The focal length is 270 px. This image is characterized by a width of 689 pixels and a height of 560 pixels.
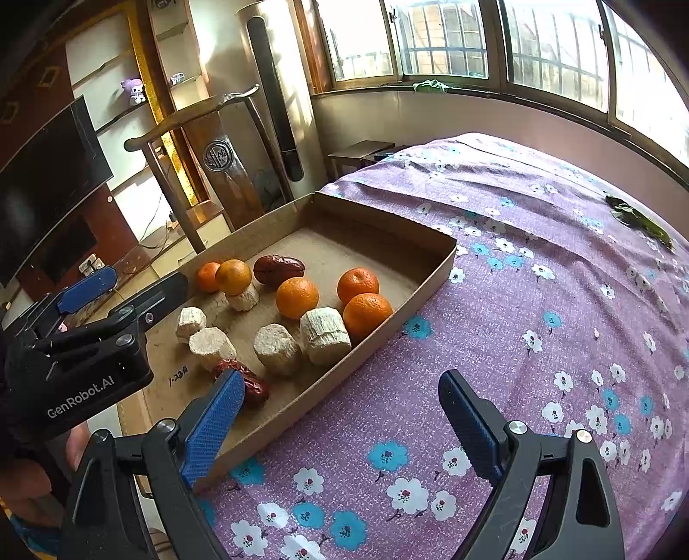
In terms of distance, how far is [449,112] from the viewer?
1.056 meters

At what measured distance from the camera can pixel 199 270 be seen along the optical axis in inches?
10.14

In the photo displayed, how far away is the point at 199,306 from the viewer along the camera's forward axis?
0.254 metres

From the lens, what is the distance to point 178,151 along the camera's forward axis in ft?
4.564

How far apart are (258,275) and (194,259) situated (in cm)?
8.8

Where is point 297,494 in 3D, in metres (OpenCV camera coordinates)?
(-0.027, 0.125, 0.132)

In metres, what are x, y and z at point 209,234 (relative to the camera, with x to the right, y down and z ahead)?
(-0.842, -0.405, 1.518)

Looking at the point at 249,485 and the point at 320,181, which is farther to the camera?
the point at 320,181

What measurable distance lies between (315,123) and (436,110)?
0.931 metres

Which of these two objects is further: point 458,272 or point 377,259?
point 377,259

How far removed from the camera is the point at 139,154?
4.058 feet

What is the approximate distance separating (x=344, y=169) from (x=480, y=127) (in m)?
0.871

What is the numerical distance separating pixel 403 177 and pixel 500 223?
0.187 meters

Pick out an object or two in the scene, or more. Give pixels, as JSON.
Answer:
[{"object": "shallow cardboard tray", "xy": [414, 293]}]

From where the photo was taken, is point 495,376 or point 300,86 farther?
point 300,86

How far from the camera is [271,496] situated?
0.131 m

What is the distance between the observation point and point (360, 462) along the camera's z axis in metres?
0.142

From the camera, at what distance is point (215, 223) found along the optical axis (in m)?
1.510
